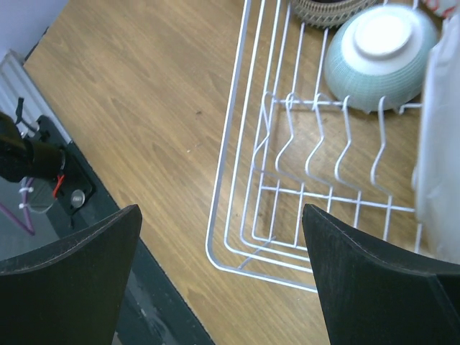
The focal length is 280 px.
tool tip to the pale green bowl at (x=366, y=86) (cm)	21.8
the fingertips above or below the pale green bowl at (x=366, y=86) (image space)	below
